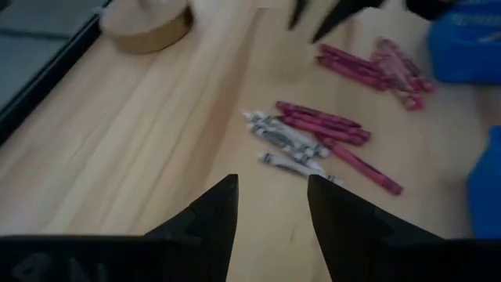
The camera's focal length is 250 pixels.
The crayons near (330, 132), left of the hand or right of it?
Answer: right
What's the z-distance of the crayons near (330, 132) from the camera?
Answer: 25.0cm
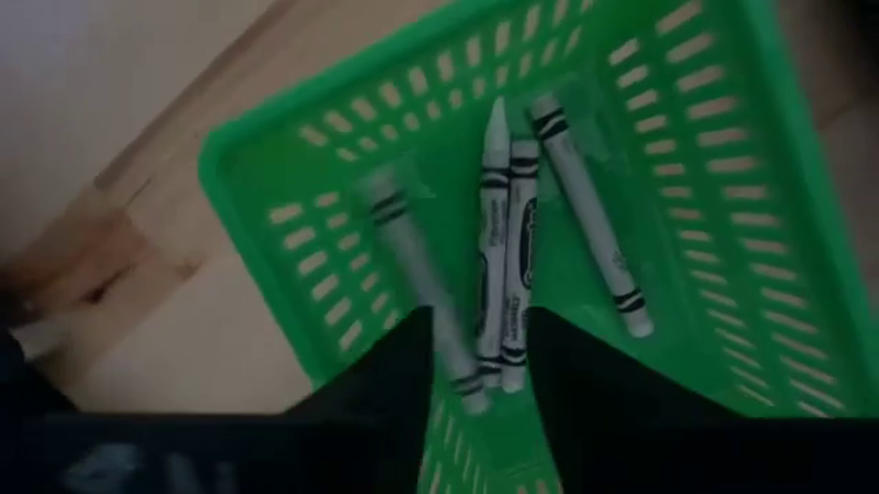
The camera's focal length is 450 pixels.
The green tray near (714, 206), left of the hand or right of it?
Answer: right
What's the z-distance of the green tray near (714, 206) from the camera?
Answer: 11.6cm
